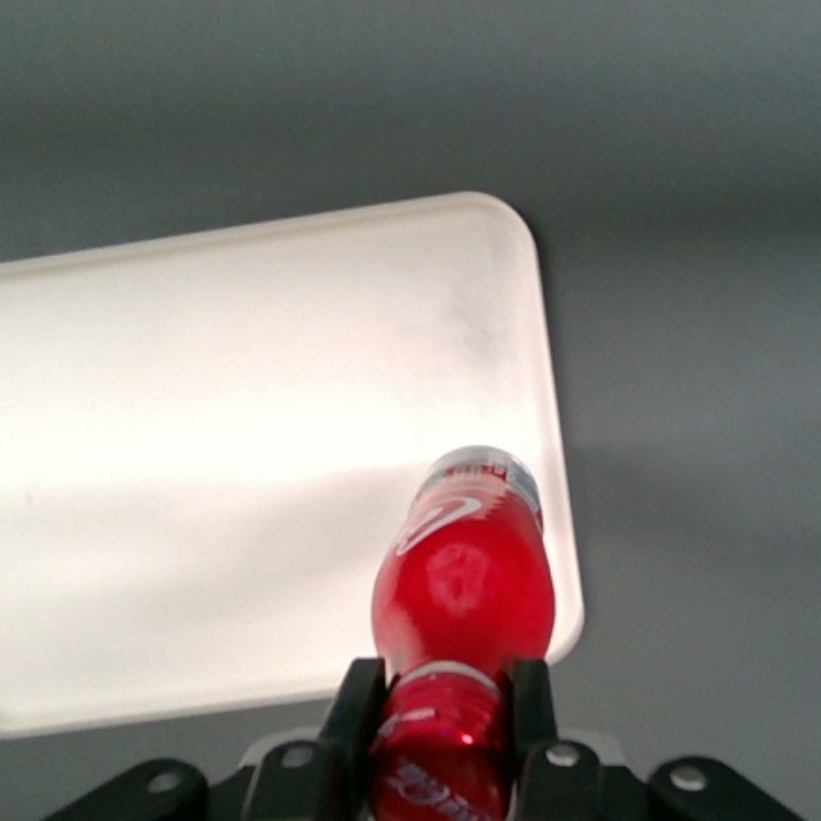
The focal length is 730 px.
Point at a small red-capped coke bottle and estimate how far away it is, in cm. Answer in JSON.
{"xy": [464, 592], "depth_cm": 17.1}
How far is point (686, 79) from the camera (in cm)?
38.0
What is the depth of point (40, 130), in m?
0.382
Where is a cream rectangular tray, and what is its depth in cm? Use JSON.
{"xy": [156, 449], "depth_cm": 41.0}
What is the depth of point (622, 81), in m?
0.380
